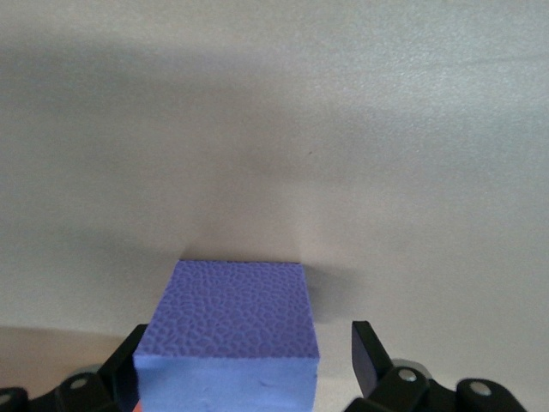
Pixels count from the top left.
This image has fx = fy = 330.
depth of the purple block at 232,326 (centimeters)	12
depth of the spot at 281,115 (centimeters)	14
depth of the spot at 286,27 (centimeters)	12
